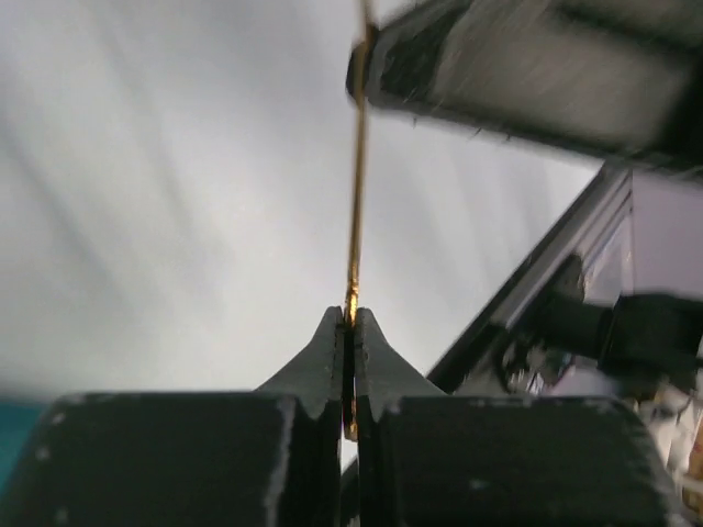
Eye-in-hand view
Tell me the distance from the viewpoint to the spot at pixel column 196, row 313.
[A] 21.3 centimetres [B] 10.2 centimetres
A

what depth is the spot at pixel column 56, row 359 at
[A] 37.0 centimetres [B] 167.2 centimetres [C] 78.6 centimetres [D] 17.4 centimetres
D

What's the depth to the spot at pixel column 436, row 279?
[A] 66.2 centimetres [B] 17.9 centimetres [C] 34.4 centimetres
C

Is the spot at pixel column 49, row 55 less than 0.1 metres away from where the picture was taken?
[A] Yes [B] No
B

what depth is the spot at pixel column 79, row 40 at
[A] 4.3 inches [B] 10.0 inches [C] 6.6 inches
C

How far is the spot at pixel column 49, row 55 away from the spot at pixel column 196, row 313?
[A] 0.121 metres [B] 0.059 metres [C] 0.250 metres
A

